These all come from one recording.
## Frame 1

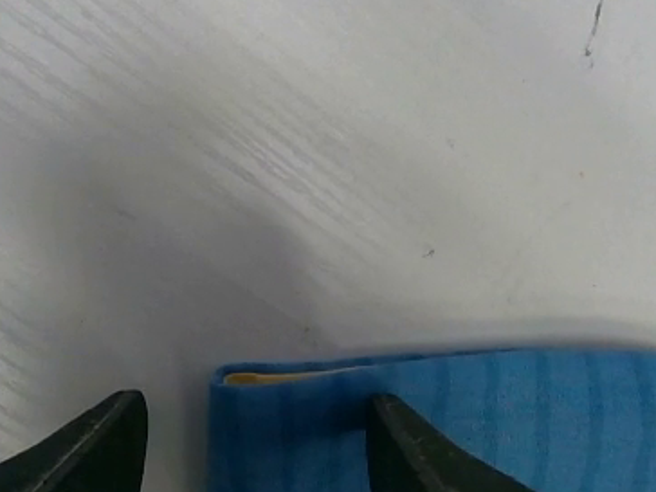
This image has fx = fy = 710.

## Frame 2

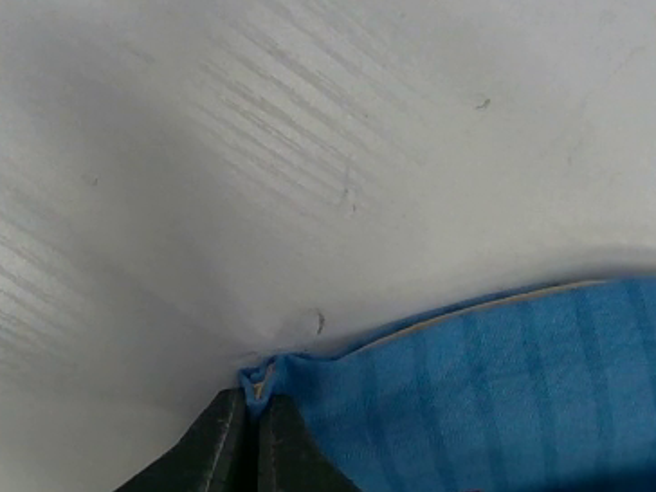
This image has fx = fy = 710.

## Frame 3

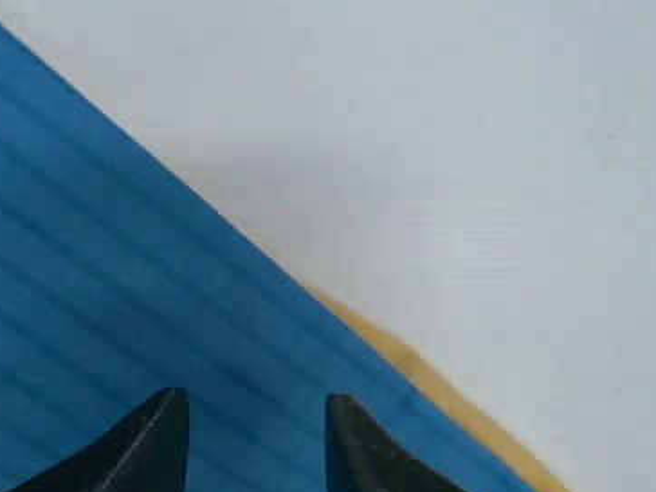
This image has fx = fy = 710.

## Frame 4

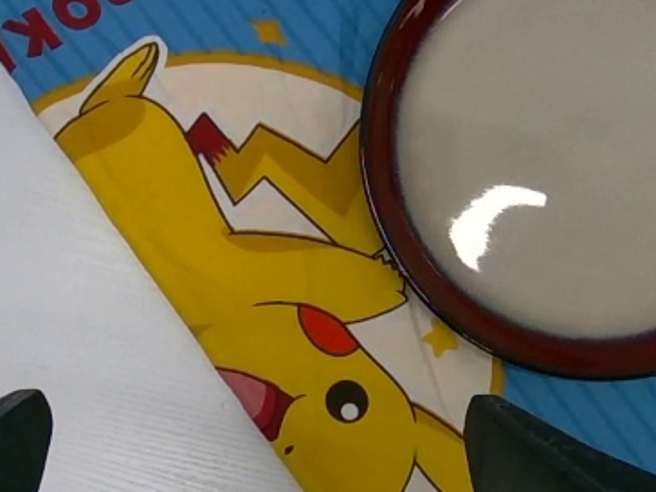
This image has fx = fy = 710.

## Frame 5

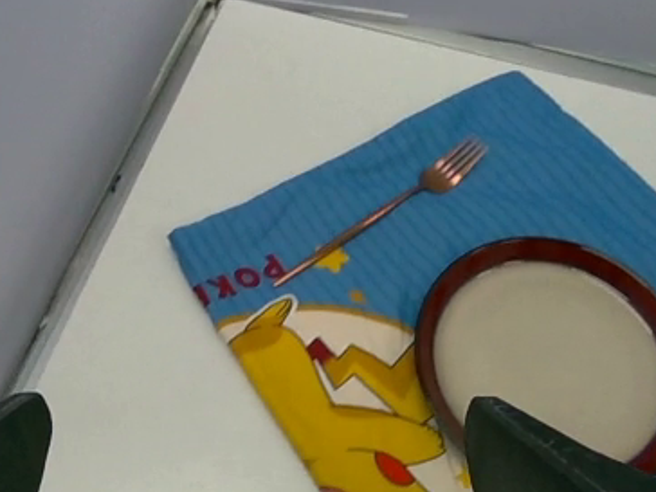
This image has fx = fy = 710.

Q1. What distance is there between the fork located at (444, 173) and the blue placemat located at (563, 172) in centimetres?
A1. Approximately 10.1 cm

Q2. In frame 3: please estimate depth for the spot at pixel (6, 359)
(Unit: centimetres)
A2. Approximately 17.0 cm

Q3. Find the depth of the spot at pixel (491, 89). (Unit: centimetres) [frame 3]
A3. Approximately 24.2 cm

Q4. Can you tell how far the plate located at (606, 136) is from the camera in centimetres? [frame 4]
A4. Approximately 31.9 cm

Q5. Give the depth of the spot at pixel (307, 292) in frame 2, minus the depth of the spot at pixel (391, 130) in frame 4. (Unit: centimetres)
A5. -16.6 cm

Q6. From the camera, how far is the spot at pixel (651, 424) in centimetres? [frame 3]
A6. Approximately 26.7 cm

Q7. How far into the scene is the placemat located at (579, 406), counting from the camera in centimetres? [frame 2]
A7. Approximately 15.3 cm

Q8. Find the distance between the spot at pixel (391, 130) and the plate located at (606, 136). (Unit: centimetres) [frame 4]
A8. Approximately 9.3 cm

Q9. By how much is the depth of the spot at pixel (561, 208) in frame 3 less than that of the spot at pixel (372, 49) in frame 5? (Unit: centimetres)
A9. 44.3 cm

